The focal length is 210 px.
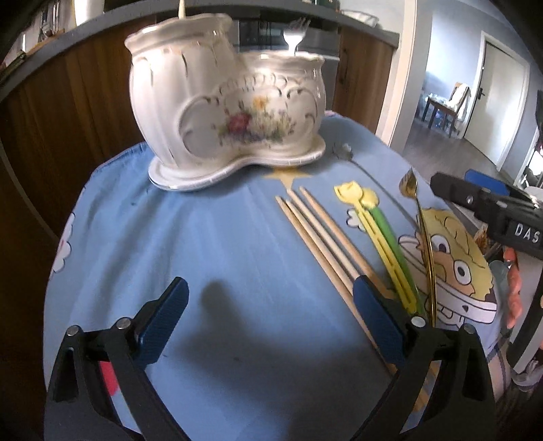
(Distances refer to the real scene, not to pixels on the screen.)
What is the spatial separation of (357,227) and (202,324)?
0.448ft

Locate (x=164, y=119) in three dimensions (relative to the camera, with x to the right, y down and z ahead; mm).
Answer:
(-72, -71, 118)

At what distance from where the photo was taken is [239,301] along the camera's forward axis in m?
0.121

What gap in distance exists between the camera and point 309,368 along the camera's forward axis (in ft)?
0.306

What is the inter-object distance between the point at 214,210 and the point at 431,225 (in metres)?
0.210

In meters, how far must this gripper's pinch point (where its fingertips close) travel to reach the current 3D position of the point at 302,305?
0.029

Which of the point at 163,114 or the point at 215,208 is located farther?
the point at 215,208

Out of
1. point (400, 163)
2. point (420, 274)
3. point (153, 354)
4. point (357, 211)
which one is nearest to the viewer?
point (153, 354)

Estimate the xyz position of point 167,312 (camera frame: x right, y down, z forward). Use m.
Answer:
(-0.048, 0.042, 0.084)

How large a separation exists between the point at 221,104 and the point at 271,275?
0.122 metres

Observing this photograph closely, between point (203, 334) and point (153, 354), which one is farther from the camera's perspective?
point (203, 334)

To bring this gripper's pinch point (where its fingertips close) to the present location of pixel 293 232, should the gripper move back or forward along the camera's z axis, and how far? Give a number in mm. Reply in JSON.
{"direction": "forward", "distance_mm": 27}

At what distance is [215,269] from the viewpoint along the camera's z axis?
134 millimetres

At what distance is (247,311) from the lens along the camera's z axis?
11.6 cm

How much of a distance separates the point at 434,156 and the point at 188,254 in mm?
2139

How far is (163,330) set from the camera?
0.077 meters

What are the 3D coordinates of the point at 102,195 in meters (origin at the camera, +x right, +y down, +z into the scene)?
(-0.181, -0.030, 0.173)

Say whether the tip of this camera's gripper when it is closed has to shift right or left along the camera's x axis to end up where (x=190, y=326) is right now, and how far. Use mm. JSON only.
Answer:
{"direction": "left", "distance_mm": 46}

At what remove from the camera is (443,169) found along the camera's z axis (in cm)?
126.3

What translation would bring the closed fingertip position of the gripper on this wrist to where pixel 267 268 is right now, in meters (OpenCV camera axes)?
(-0.001, -0.005, 0.006)

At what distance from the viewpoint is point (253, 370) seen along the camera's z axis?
0.304 feet

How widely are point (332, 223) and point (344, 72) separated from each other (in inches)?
30.15

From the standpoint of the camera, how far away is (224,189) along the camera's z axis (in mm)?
188

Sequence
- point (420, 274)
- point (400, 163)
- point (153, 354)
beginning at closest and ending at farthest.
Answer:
point (153, 354) < point (420, 274) < point (400, 163)

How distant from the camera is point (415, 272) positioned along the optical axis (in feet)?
0.433

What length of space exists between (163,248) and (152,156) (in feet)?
0.473

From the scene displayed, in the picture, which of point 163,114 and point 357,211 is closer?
point 163,114
